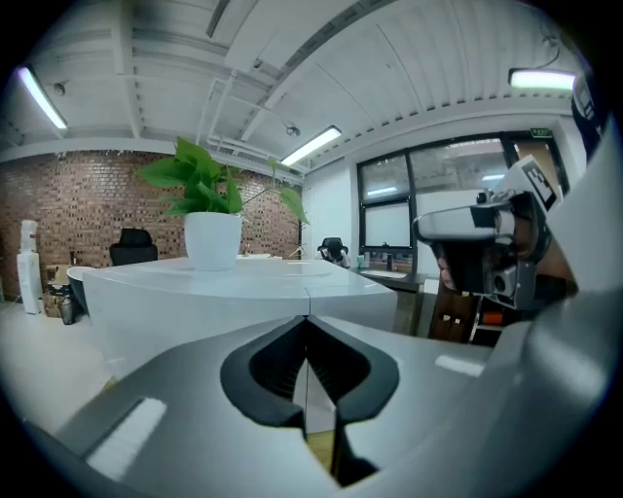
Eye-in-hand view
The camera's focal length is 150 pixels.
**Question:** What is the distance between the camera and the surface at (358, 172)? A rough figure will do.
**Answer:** Around 2.6 meters

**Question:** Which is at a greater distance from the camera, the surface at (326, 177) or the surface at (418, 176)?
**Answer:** The surface at (326, 177)

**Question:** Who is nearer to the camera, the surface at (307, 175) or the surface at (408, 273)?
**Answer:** The surface at (408, 273)

